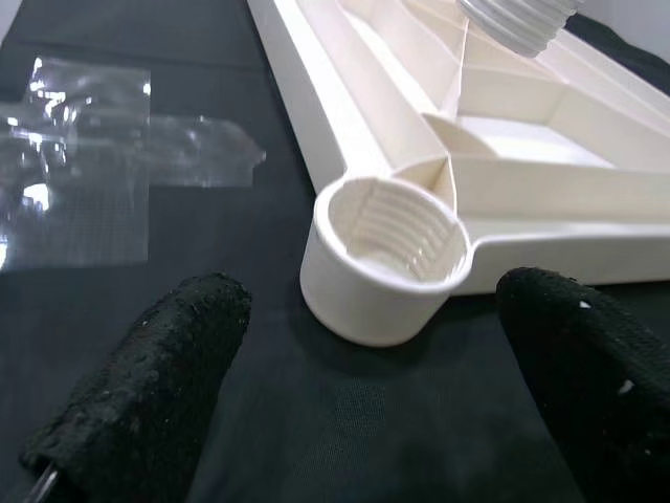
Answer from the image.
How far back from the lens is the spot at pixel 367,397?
0.161 m, roughly.
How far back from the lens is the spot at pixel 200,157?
0.231 m, roughly.
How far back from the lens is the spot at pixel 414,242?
0.181 m, roughly.
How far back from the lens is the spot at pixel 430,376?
0.175 m, roughly.
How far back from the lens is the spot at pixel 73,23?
0.300 m, roughly.
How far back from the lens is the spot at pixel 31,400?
0.129 m, roughly.
